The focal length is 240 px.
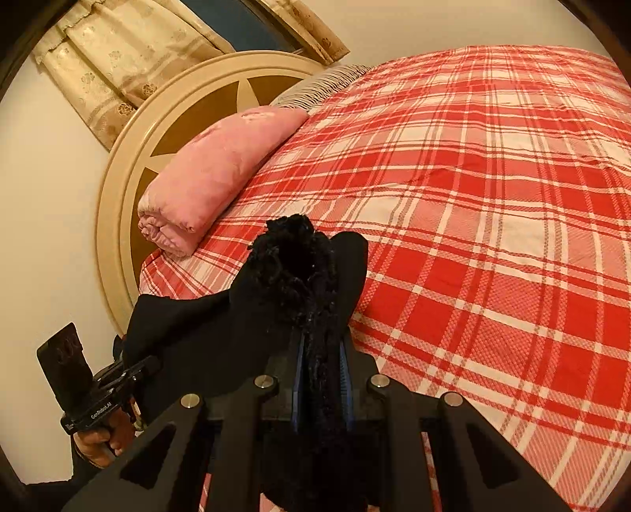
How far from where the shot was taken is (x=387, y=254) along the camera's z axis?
228 millimetres

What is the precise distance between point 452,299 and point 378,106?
1.707 feet

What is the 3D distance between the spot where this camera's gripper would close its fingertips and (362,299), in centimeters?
9.4

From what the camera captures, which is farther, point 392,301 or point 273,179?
point 273,179

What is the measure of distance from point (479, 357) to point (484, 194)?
0.163 m

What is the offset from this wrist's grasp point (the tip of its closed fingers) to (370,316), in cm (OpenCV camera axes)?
(4.4, 0.3, 7.1)

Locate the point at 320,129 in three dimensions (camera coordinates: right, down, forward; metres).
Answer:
(0.007, -0.377, 0.570)

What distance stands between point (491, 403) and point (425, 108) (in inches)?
18.50

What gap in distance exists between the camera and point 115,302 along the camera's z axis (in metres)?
0.765

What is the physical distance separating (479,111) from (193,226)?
0.598 m

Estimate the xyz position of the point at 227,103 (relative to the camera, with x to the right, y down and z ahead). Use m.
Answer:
(-0.428, -0.795, 0.892)

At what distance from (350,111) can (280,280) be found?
0.619 meters

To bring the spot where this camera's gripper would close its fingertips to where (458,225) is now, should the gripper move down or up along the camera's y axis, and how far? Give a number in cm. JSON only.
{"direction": "up", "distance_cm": 8.0}

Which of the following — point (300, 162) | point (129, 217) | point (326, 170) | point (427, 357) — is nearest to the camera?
point (427, 357)

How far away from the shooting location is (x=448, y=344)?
151 millimetres

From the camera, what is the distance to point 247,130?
22.48 inches

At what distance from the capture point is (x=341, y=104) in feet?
2.091

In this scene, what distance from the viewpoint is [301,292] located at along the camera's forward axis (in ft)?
0.388

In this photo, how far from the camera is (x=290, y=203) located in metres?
0.405

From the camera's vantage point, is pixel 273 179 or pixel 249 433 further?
pixel 273 179

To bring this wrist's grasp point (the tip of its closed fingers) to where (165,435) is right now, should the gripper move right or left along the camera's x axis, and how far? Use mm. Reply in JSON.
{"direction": "left", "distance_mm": 48}

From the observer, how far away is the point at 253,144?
57.0cm

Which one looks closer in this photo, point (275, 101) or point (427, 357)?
point (427, 357)

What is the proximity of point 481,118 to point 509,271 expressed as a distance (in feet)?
0.910

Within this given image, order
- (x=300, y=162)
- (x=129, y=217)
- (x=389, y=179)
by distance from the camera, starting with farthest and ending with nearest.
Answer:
1. (x=129, y=217)
2. (x=300, y=162)
3. (x=389, y=179)

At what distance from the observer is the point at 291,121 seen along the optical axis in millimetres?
644

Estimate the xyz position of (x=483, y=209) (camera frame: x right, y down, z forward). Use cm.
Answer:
(16.1, -5.9, 18.9)
